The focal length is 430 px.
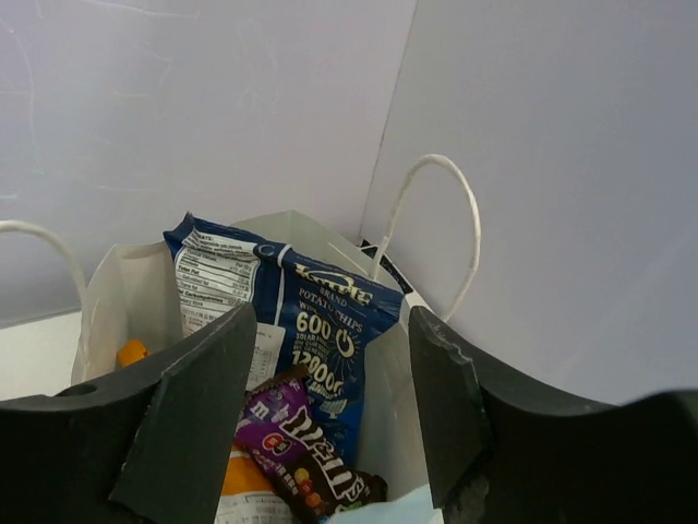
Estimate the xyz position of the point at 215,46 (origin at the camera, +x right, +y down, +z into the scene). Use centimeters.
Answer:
(-13.9, -23.0, 43.9)

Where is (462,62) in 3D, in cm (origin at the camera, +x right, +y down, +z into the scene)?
(13.1, -23.7, 48.9)

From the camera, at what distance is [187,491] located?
8.6 centimetres

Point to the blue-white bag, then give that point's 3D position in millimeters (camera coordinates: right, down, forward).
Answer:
[316,317], at (-18, 27, 235)

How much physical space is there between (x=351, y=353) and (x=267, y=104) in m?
0.381

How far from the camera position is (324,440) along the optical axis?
0.248m

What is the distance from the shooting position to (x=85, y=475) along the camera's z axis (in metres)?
0.057

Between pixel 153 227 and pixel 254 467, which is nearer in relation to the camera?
pixel 254 467

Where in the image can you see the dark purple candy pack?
(293,436)

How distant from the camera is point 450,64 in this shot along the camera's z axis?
502 mm

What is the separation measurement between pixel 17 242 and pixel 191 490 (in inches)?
20.20

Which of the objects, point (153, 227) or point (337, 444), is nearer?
point (337, 444)

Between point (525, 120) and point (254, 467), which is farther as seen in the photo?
point (525, 120)

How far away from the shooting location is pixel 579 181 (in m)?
0.408

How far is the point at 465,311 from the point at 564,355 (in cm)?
14.8

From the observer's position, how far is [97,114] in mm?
426

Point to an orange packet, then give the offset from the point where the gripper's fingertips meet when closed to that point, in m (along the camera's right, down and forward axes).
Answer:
(242, 480), offset (-0.050, 0.096, 0.076)

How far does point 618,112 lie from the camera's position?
36.6cm

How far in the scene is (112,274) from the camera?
9.26 inches

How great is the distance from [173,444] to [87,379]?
5.62 inches
